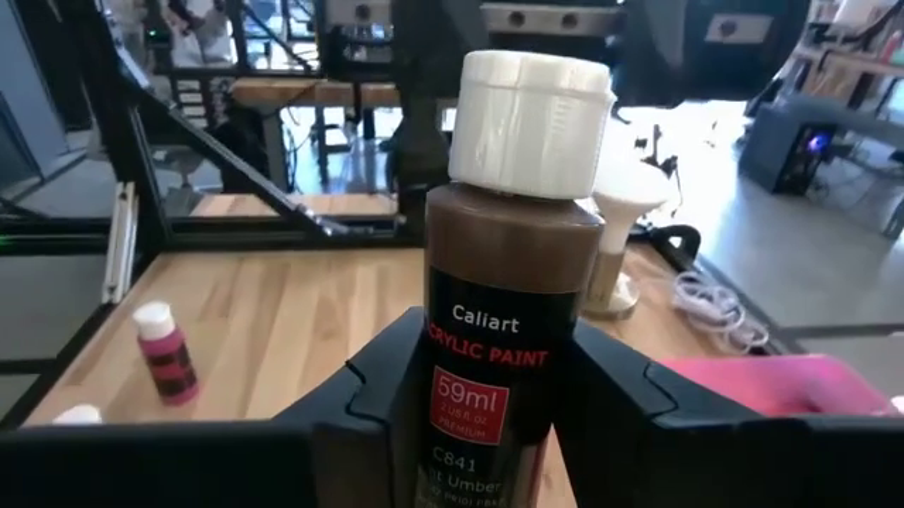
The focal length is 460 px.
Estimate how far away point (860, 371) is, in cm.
169.6
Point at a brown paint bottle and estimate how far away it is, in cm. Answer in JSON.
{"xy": [513, 234], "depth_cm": 7.4}
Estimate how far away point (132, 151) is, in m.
0.55
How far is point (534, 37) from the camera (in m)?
0.18
